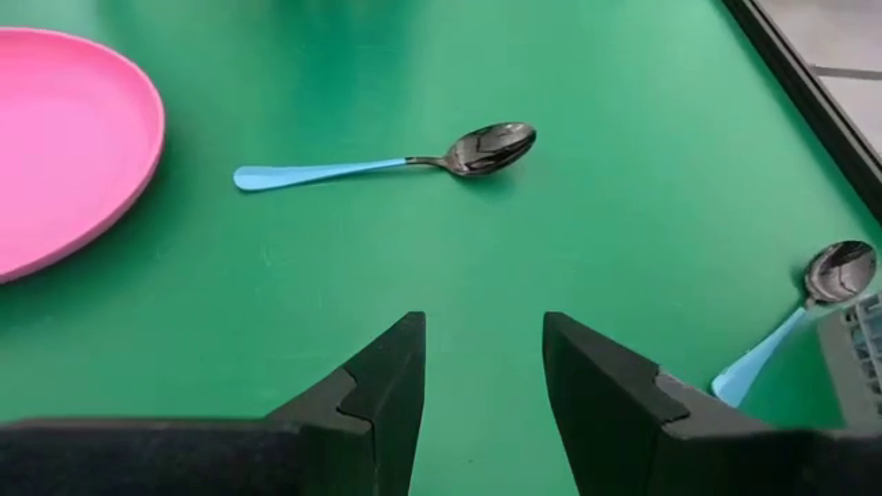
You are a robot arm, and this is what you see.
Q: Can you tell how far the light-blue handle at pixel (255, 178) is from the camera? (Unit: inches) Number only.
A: 11.4
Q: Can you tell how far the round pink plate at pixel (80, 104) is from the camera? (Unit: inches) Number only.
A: 11.6
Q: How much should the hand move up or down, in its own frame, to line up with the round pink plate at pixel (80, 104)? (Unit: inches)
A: 1.7 up
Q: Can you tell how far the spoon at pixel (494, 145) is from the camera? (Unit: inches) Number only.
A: 12.0
